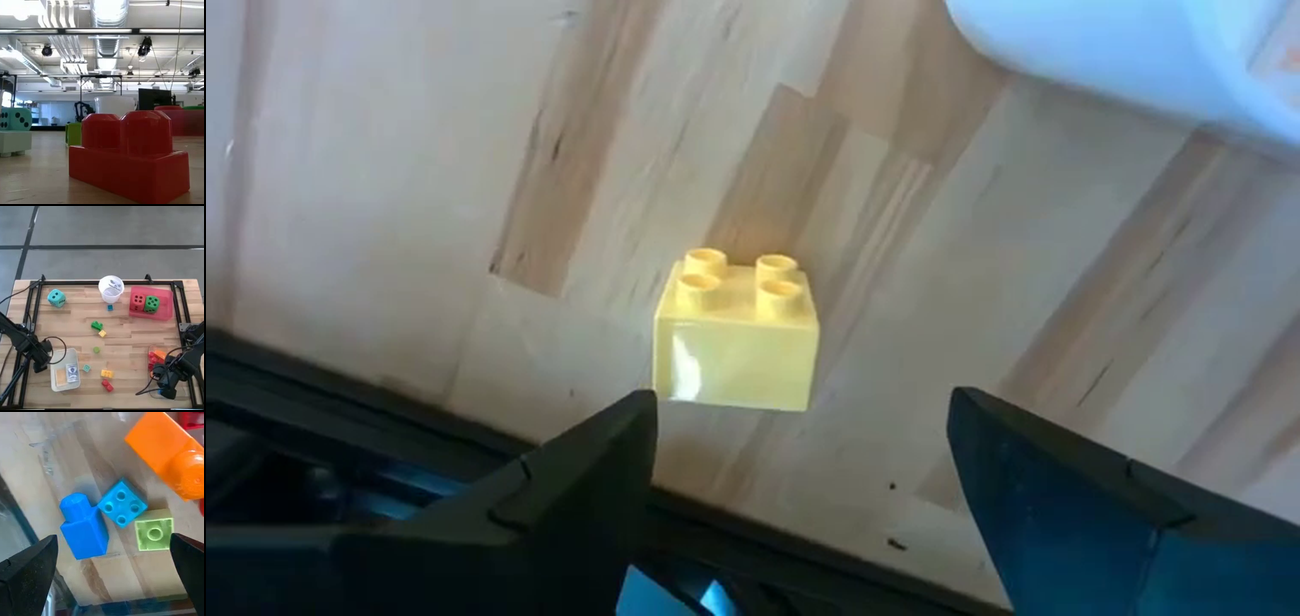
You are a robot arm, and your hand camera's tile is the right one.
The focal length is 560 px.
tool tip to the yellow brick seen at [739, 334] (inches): 0.8
